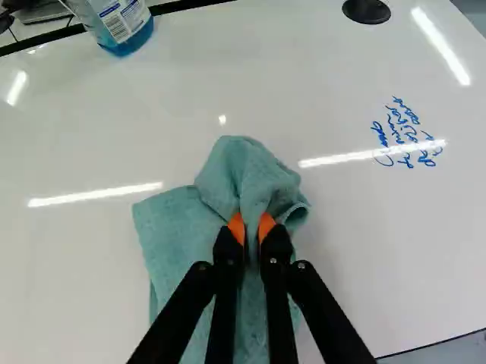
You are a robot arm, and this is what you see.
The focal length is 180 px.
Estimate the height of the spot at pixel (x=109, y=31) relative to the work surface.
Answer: approximately 4.3 centimetres
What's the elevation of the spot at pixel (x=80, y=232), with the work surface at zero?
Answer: approximately 0.0 centimetres
